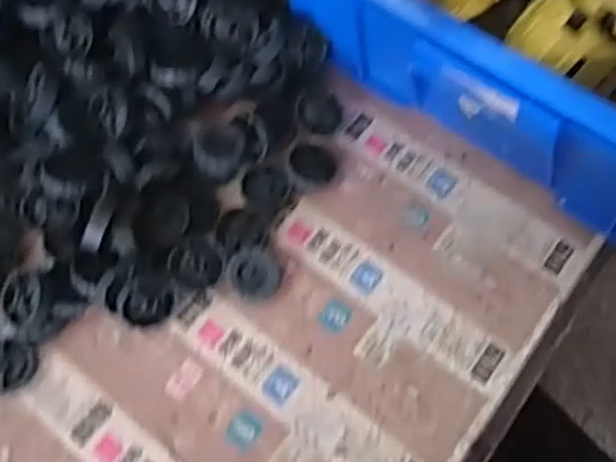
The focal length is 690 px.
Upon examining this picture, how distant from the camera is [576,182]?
477 millimetres

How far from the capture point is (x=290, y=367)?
1.614 feet

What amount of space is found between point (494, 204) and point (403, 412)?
16.6 cm

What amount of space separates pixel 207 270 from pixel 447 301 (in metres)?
0.172

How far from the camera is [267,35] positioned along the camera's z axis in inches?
21.15

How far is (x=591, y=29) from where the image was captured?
395 mm

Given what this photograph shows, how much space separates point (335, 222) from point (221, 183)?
0.091 m

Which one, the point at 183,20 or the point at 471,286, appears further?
the point at 183,20

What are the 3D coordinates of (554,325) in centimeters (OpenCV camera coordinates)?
(17.8, 6.8, 48.5)

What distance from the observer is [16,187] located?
1.799 feet

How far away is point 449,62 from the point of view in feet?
1.394

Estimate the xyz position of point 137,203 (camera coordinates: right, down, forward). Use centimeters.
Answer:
(-12.3, -2.2, 52.8)

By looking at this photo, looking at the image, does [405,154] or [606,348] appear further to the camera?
[606,348]

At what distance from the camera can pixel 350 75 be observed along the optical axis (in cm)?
56.0

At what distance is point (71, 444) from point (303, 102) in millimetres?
287

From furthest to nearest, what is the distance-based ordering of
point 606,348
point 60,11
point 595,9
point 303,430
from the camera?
point 606,348 > point 60,11 > point 303,430 > point 595,9

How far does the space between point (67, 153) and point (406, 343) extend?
282 millimetres

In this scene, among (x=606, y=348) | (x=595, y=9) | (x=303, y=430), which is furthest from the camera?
(x=606, y=348)

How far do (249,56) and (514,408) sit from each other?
0.330 m

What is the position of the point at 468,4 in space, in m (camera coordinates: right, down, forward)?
(0.100, -0.141, 0.408)

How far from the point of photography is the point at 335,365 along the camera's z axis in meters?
0.489

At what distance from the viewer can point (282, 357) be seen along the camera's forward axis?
0.495m
